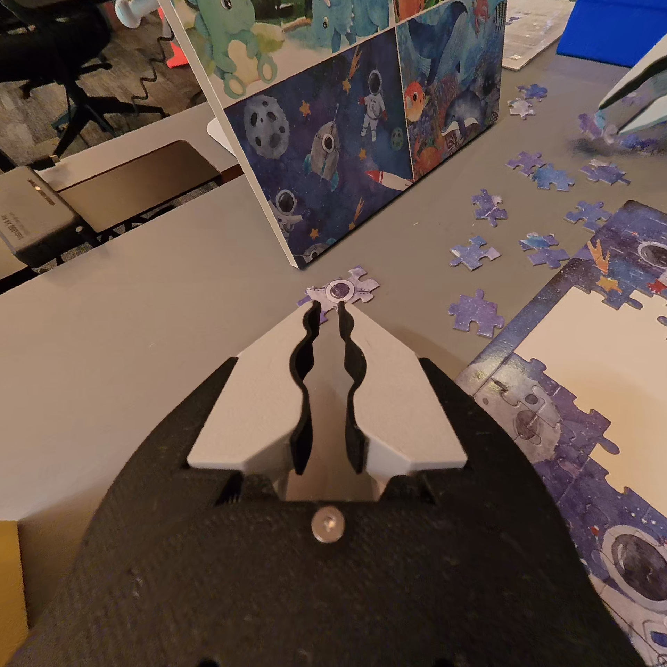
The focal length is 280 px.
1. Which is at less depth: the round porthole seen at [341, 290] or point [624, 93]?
the round porthole seen at [341, 290]
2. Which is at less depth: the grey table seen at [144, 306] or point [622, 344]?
point [622, 344]
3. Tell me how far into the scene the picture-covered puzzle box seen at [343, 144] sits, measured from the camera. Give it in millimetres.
211 millimetres
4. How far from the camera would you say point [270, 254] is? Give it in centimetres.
24.5 centimetres
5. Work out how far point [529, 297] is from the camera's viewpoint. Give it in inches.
8.3 inches
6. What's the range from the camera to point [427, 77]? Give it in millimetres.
236 millimetres
